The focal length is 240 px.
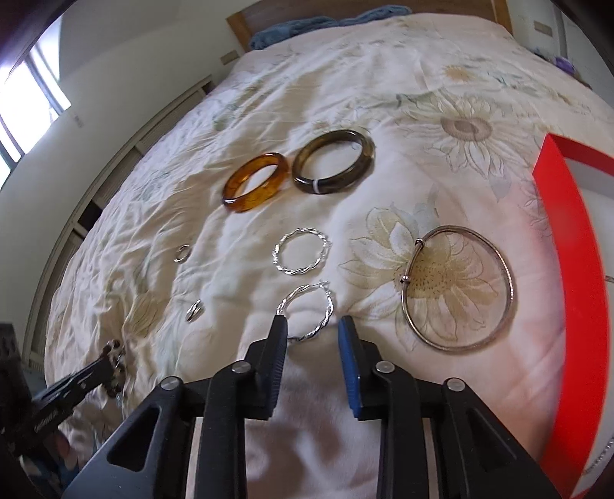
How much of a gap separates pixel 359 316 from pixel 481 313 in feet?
0.216

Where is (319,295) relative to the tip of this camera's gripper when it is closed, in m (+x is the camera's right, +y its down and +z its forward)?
(0.003, -0.017, 0.008)

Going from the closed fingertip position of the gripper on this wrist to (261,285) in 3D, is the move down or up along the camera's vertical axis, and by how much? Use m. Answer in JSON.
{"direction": "up", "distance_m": 0.020}

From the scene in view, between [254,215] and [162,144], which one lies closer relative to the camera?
[254,215]

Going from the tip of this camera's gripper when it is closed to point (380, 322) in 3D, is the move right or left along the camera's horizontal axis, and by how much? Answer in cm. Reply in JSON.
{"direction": "right", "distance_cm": 3.3}

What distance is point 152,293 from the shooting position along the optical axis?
0.195 m

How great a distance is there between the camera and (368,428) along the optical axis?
0.090 metres

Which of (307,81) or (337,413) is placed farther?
(307,81)

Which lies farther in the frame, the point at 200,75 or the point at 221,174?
the point at 200,75

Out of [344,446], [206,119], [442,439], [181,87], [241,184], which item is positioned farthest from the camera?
[181,87]

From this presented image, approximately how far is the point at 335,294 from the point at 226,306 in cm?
7.8

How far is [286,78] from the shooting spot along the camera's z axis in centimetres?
46.2

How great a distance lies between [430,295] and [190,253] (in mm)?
207

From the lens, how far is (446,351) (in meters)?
0.095

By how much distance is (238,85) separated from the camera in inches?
27.26

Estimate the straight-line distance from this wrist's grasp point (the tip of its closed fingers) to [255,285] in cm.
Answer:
5.5

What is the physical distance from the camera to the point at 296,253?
0.163 metres

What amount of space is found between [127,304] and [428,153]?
314 mm

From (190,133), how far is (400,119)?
0.560 metres

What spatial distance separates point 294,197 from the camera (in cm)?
19.4

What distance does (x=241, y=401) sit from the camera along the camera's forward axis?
64mm

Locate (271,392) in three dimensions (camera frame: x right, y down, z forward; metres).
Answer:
(-0.014, 0.044, 0.071)

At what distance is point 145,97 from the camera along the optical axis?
101.7cm

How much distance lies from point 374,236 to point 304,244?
0.164ft

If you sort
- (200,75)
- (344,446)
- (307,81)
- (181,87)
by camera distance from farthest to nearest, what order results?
(200,75)
(181,87)
(307,81)
(344,446)

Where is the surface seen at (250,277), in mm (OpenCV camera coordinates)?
(-44, 11, 163)

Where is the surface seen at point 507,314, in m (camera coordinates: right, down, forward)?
(0.100, 0.027, 0.089)
